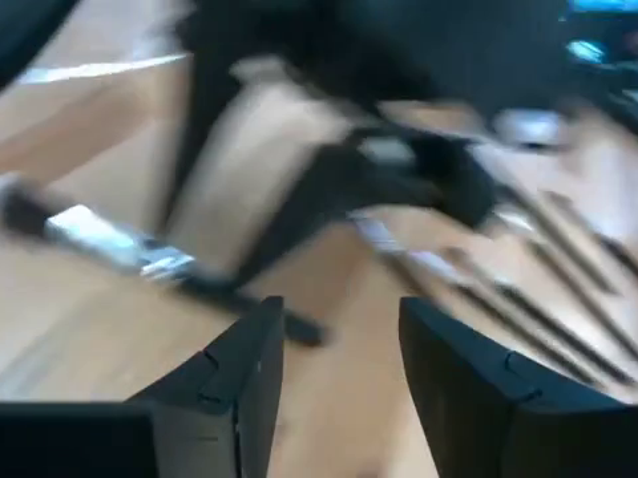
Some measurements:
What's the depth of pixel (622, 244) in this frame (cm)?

36.7 centimetres

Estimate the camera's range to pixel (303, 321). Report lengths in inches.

7.4 inches

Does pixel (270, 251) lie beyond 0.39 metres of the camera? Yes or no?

no

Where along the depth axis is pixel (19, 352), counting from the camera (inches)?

5.2 inches

